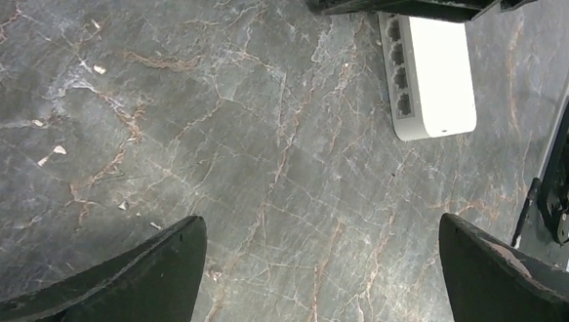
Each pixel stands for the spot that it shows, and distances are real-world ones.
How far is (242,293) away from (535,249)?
33.3cm

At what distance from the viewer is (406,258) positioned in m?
0.259

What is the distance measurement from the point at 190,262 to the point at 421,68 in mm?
178

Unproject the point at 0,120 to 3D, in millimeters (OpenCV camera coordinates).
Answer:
(-86, -12, 137)

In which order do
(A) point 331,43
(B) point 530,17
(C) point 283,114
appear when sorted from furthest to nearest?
(B) point 530,17, (A) point 331,43, (C) point 283,114

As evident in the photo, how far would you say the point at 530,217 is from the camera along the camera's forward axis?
0.386 metres

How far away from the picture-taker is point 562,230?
16.39 inches

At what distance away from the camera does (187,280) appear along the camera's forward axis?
131 millimetres

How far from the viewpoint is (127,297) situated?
9.3cm

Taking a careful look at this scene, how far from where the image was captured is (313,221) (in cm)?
21.2

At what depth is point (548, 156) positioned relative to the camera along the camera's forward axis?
433mm

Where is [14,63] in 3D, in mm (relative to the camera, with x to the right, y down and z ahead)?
(-84, -30, 140)

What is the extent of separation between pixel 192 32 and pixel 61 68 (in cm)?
5.3

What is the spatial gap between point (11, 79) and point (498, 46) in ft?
1.224

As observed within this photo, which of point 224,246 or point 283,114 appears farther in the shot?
point 283,114

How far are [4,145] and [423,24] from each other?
21.9 cm

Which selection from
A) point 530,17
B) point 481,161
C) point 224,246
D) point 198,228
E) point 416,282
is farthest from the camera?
point 530,17

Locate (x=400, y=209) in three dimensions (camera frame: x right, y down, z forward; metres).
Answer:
(0.073, 0.030, 0.259)

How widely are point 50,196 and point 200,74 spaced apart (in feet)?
0.238

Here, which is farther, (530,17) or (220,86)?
(530,17)

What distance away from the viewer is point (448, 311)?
284 mm

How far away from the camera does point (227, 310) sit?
0.585 ft

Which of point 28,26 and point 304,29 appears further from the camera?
point 304,29
